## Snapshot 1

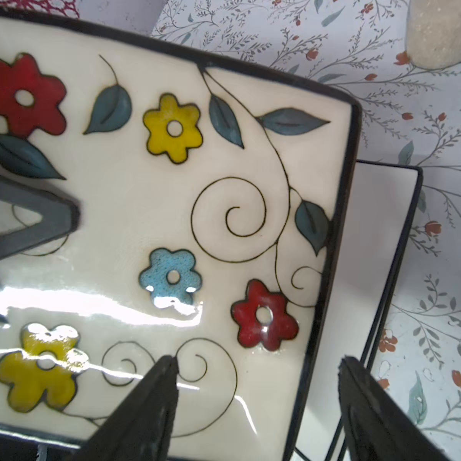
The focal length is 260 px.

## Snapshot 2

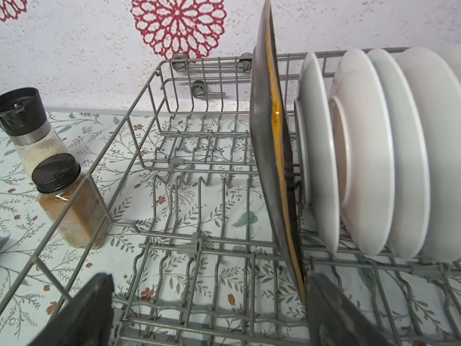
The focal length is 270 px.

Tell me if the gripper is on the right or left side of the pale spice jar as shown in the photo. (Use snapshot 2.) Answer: right
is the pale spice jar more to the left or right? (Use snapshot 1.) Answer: right
